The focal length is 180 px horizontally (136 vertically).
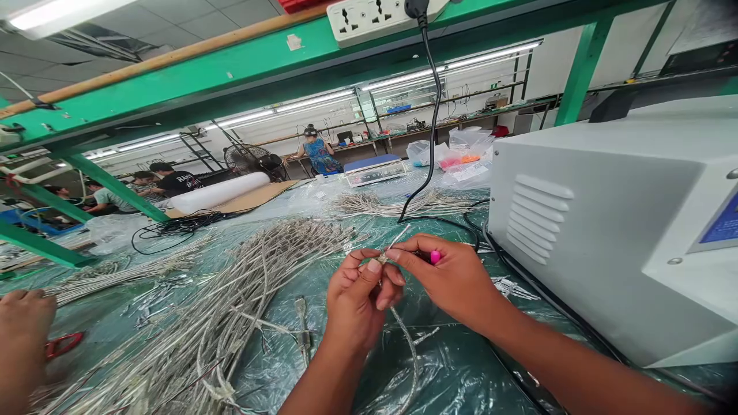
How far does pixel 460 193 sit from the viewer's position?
0.594m

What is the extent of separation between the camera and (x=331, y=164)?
2.657m

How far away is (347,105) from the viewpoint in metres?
3.423

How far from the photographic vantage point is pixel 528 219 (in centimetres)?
23.5

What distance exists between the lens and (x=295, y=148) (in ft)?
9.339

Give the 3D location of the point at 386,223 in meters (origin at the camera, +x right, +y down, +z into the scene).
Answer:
(0.039, 0.054, 0.522)

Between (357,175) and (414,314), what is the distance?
2.403ft

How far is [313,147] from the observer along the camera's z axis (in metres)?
2.444

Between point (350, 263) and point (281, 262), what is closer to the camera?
point (350, 263)

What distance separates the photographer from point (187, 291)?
1.458 feet

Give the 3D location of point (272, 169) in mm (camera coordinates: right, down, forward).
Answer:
(-844, -448, 1534)

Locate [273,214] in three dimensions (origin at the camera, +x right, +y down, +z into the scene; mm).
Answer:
(-437, 28, 804)

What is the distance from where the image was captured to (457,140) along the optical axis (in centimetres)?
83.1

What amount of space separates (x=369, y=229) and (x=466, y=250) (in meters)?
0.359

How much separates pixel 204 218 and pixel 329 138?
264.1 centimetres

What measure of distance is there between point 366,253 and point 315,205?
2.031 ft

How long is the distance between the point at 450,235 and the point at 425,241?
260 millimetres

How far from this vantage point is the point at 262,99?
24.80 inches

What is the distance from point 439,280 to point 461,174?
64.2 cm
